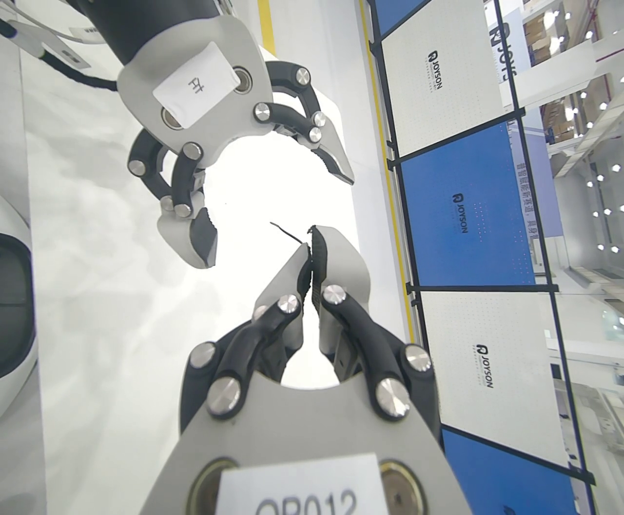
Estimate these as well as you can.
Can you tell how far the point at 531,384 is from the camera (m)?
=> 1.39
Estimate how far the point at 272,157 lies from the point at 531,384 in the physical scene. I need it in m.
=> 2.02
What is the distance between the camera and the point at 272,157 (m)?
=> 0.40
Range to the point at 350,111 (m)?
=> 1.75
In this picture, how far from the camera is the point at 140,351 (m)?
=> 0.25
How far are the point at 350,111 and the point at 399,368 from each other (m)?
=> 2.01
I need to know if the point at 431,221 is closer than 1.4m to the camera.
=> no
What's the depth to the point at 399,368 (m)?
=> 0.07
